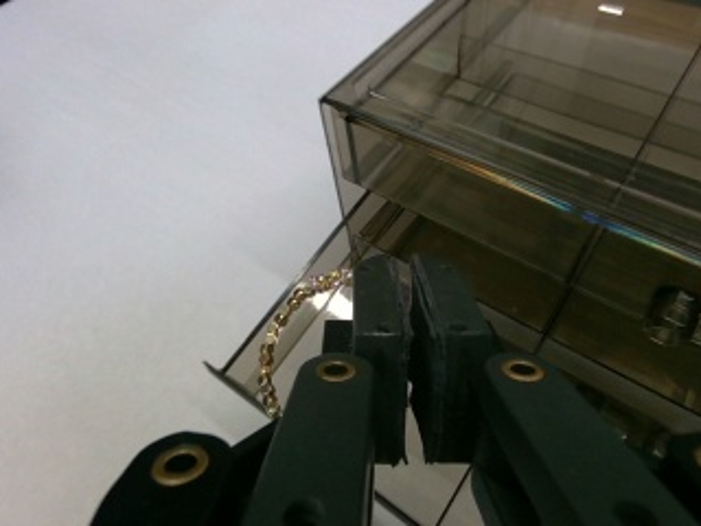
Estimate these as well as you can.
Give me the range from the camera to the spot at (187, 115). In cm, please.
31.0 centimetres.
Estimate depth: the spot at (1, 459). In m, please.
0.197 metres.
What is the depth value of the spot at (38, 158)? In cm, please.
30.4 centimetres.
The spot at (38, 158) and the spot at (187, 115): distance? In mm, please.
97 millimetres.
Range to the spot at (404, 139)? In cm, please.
13.0 centimetres.
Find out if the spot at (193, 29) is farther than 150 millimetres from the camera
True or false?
True.
